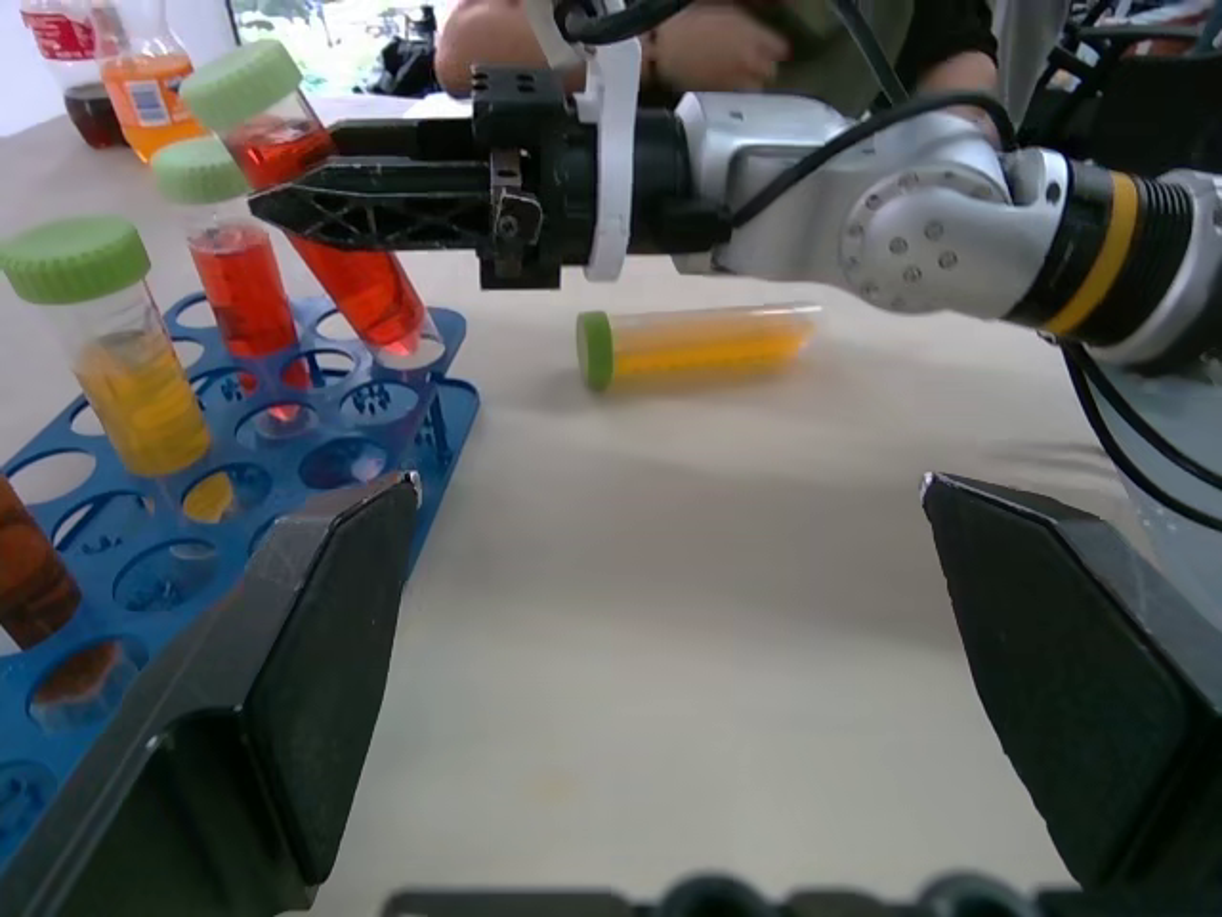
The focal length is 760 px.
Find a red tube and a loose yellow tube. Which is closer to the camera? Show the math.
Red tube: pixel (226, 264), depth ≈ 28.4 cm
Loose yellow tube: pixel (699, 344), depth ≈ 36.2 cm
Depths: 28.4 < 36.2
Closer to the camera: red tube
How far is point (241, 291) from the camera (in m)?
0.29
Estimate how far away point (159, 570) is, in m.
0.23
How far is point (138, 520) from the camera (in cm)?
23.9
